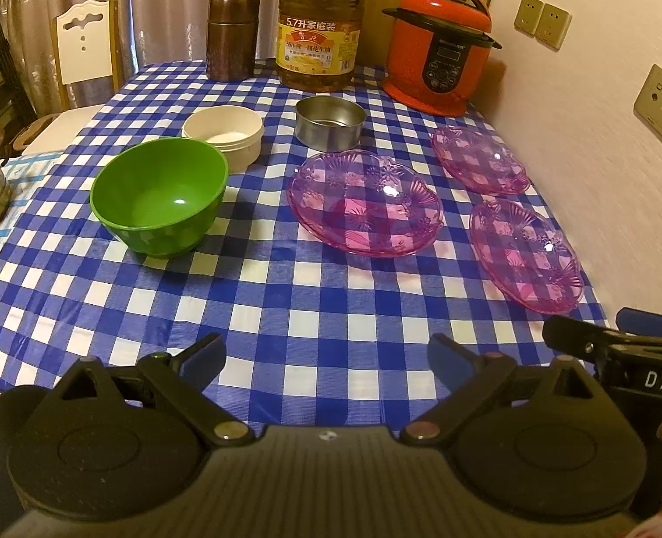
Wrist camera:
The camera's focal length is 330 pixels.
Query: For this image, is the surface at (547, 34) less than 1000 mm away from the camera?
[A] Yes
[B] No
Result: [A]
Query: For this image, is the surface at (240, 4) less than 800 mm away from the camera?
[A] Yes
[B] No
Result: [A]
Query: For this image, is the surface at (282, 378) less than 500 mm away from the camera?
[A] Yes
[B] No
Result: [A]
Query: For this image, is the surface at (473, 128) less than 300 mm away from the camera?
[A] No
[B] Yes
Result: [A]
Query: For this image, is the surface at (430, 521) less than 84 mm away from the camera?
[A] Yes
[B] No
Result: [A]
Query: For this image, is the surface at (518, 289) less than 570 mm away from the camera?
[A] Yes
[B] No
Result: [A]
